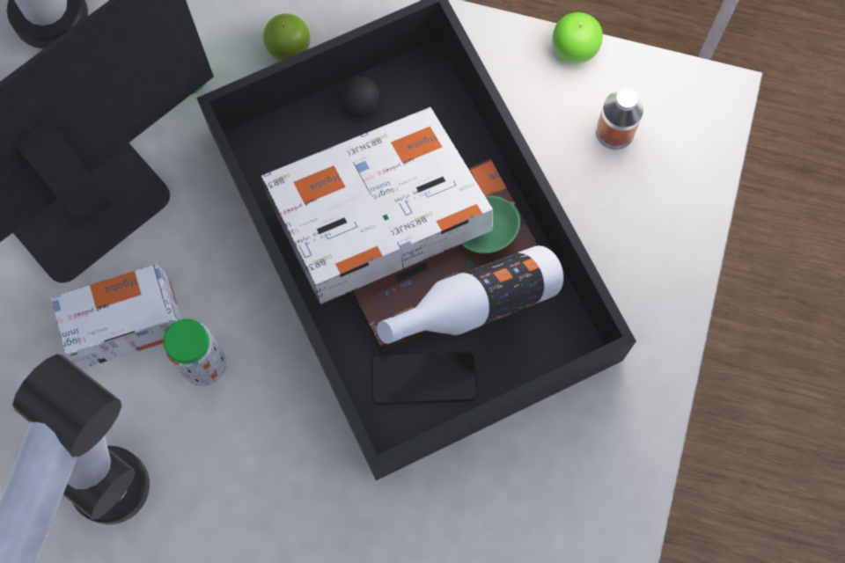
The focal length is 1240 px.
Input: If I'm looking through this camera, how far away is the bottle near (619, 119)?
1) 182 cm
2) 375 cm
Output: 1) 182 cm
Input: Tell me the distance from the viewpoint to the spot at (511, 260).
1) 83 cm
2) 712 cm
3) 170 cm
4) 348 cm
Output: 3) 170 cm
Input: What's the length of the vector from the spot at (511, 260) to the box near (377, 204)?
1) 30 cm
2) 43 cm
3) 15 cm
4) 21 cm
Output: 4) 21 cm
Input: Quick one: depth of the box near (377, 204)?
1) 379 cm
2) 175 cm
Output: 2) 175 cm
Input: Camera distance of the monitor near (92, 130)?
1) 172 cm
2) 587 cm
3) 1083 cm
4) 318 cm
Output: 1) 172 cm
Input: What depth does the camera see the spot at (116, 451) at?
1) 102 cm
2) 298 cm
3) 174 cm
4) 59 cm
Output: 3) 174 cm
